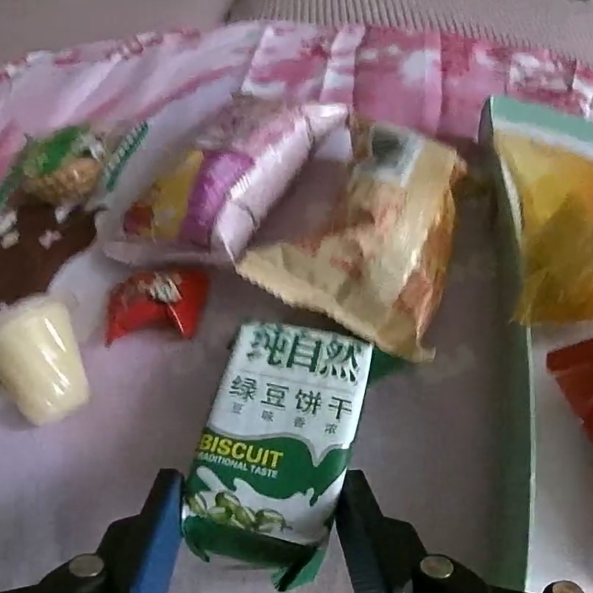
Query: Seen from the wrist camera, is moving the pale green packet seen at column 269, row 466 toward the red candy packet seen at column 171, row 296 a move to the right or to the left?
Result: left
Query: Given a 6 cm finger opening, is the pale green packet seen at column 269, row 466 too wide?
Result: nope
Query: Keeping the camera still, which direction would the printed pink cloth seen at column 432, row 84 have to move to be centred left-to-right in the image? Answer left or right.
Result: left
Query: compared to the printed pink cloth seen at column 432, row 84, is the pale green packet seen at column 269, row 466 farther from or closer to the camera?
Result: closer
